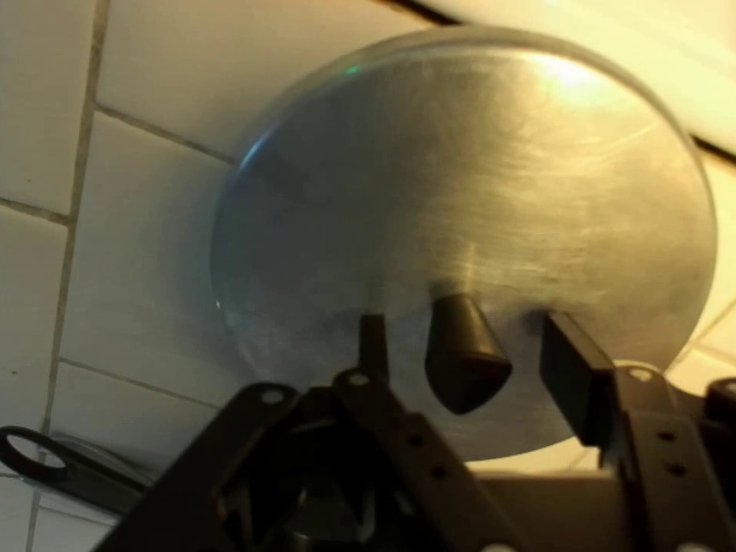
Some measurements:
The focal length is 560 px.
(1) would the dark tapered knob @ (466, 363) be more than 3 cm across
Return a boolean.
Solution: False
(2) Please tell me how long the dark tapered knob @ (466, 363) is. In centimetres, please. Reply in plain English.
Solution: The longest side of the dark tapered knob @ (466, 363) is approximately 3.1 cm.
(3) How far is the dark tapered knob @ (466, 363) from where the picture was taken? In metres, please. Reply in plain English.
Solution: The distance between the lens and the dark tapered knob @ (466, 363) is 0.139 m.
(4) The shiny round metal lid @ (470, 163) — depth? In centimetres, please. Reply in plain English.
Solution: In camera coordinates, the shiny round metal lid @ (470, 163) has a depth of 14.2 cm.
